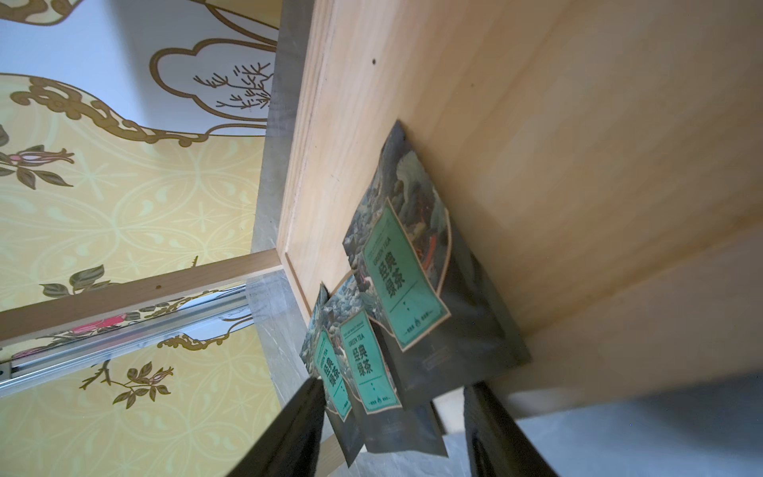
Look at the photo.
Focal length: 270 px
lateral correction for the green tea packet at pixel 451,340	right
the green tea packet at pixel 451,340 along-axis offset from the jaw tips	10 millimetres
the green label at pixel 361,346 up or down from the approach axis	down
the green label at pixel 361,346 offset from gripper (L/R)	left 17 millimetres
